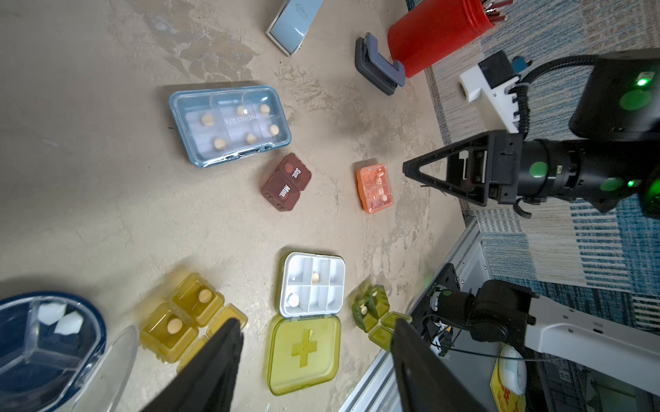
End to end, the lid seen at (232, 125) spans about 112 millimeters.
